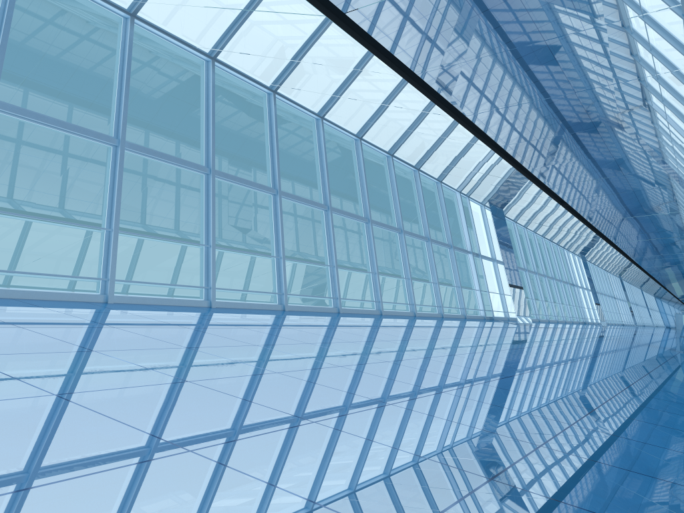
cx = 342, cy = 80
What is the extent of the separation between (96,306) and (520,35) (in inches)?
246

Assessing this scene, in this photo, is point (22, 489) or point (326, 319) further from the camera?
point (326, 319)

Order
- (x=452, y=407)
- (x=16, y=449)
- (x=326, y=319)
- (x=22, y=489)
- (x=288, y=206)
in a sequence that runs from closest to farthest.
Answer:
(x=22, y=489), (x=16, y=449), (x=452, y=407), (x=326, y=319), (x=288, y=206)

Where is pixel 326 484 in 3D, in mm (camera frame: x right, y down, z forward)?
(-63, 1627, 2276)

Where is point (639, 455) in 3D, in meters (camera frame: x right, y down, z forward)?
(1.85, 2.34, 3.52)

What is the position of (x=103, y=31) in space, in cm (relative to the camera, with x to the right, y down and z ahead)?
(-2490, -515, 5914)

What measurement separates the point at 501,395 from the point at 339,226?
35839mm

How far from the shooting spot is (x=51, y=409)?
2719 millimetres

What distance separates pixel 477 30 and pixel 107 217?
19.0 feet

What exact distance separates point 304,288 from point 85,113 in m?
31.1

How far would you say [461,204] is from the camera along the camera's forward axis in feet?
72.3

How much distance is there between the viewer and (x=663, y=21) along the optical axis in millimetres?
6750

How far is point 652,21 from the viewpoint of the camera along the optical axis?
265 inches

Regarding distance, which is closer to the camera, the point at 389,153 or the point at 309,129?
the point at 389,153

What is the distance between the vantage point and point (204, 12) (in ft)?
26.3

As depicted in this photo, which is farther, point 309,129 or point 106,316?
point 309,129

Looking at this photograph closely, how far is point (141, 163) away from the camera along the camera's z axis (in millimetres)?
53542

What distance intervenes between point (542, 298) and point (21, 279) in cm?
4682

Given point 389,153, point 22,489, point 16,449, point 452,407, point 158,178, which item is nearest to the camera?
point 22,489

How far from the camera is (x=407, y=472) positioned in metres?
2.57

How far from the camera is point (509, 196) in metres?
18.2

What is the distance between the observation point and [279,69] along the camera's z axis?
10225 mm

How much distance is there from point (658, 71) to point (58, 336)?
7960 mm
